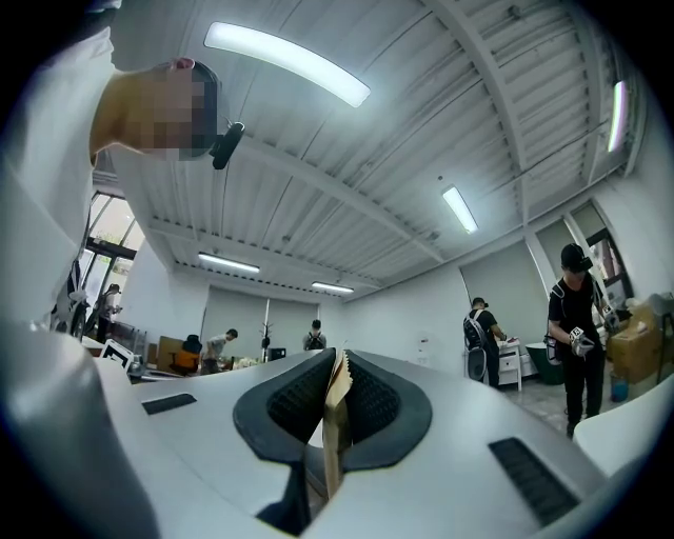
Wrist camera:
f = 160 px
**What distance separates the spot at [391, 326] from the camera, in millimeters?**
That's 4052 mm.

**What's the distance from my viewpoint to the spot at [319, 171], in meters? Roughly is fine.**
About 1.56 m from the camera.

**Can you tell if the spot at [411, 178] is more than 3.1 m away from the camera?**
No

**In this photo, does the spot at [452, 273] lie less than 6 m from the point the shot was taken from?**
Yes

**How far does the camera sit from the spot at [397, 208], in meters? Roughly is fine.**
2.11 m.

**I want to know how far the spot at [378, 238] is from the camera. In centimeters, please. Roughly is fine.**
It's 274 cm away.

